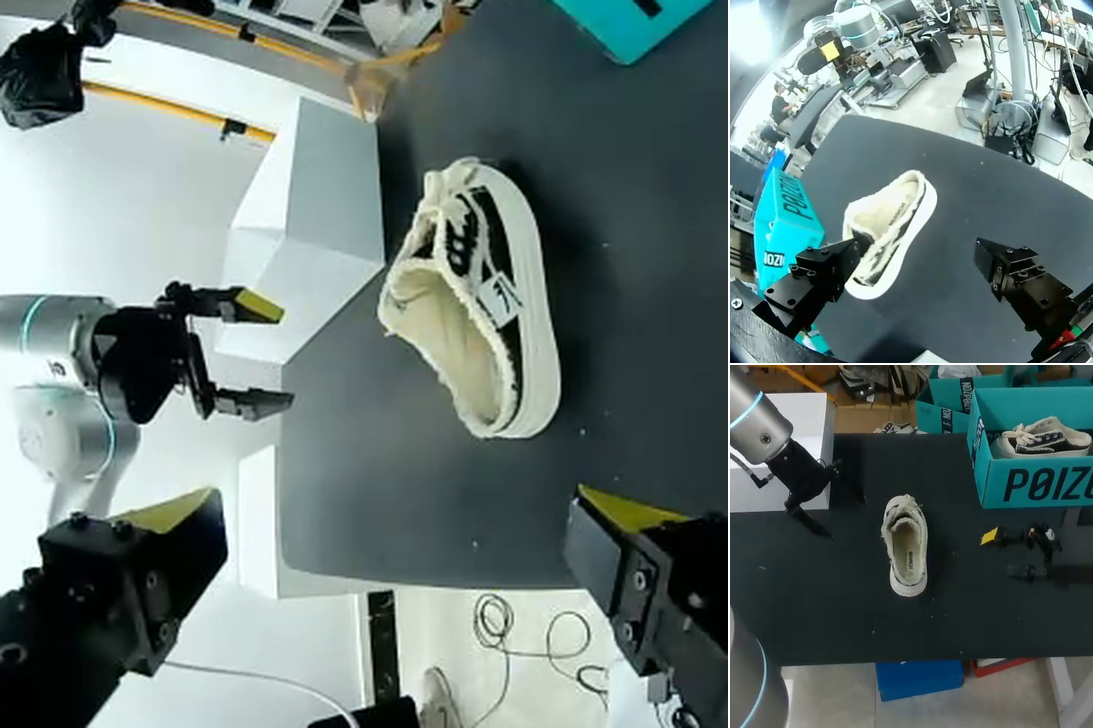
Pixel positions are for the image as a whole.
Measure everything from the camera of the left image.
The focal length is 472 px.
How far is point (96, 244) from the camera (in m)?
1.510
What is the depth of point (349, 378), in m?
0.636
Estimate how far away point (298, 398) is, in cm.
78.5
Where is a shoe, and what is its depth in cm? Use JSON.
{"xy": [474, 313], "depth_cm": 31.7}
